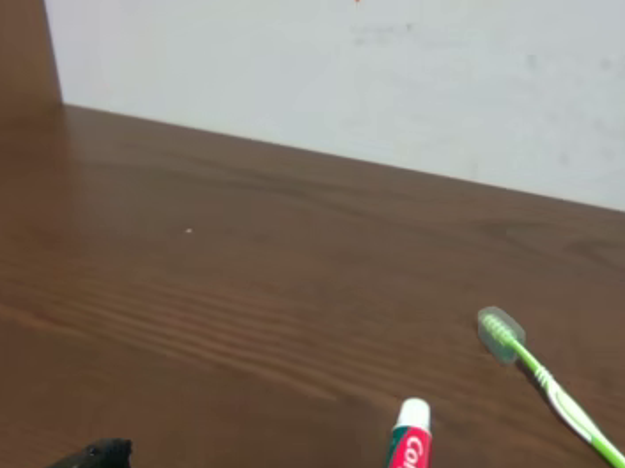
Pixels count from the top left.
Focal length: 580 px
### With pixel columns counted from the left edge, is the centre column minus the green toothbrush at (501, 332)'s column negative or positive?
negative

### Does dragging the green toothbrush at (501, 332) leftward take it away from the middle of the image?
no

